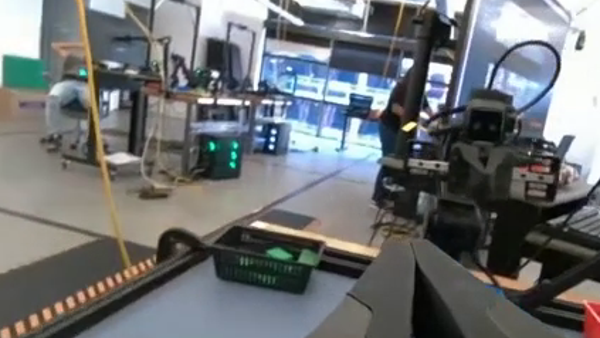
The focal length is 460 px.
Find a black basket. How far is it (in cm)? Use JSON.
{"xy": [244, 266], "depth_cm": 64.6}
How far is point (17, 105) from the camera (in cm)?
546.1
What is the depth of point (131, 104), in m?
4.82
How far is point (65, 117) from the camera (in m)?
4.85
